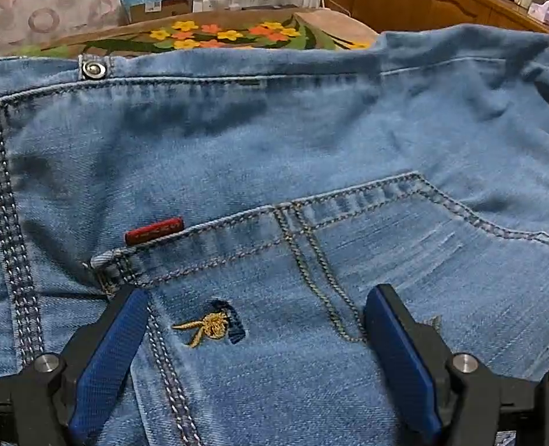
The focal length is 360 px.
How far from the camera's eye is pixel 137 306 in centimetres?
10.1

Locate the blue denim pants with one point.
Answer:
(265, 172)

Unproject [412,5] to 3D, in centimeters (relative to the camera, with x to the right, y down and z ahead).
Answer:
(63.3, -95.6, 131.2)

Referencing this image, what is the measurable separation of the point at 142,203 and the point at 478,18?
1.48 m

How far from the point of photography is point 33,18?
3.984 ft

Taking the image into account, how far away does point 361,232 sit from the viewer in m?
0.14

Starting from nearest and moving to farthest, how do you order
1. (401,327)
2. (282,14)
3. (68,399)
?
(68,399) < (401,327) < (282,14)

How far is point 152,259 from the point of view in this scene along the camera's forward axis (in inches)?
4.73

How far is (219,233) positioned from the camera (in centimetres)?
12.7

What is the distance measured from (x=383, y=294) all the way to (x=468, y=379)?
0.04 m

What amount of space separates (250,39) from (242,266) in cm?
102.2

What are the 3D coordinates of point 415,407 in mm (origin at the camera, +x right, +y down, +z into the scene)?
(33, 43, 71)

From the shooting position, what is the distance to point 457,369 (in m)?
0.07

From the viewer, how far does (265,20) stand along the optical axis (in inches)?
43.60

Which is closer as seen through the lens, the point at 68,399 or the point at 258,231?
the point at 68,399

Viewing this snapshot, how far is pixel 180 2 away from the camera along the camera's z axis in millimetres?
1357

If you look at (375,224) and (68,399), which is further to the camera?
(375,224)

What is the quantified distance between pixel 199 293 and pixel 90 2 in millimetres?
1812
